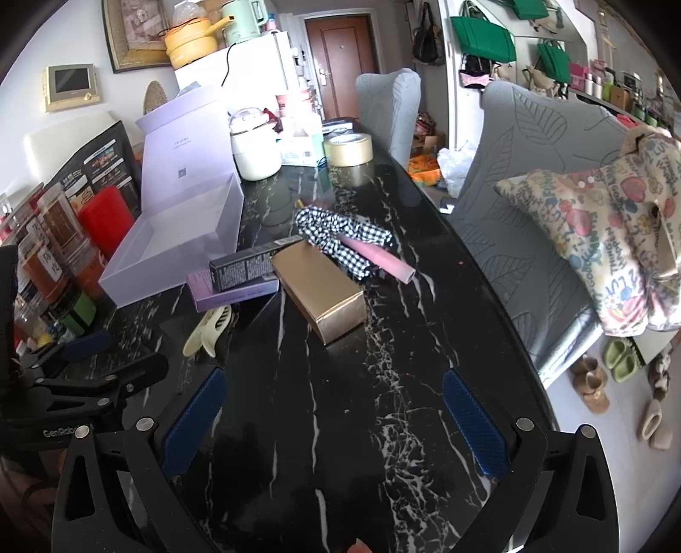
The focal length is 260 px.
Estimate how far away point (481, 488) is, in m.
0.12
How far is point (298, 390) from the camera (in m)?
0.20
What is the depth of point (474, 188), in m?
0.45
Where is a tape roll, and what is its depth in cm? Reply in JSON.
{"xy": [346, 150], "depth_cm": 47.4}
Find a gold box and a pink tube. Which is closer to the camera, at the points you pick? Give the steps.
Gold box: pixel (330, 300), depth ≈ 20.4 cm
Pink tube: pixel (393, 266), depth ≈ 24.3 cm
Comparison: 20.4 < 24.3
Answer: gold box
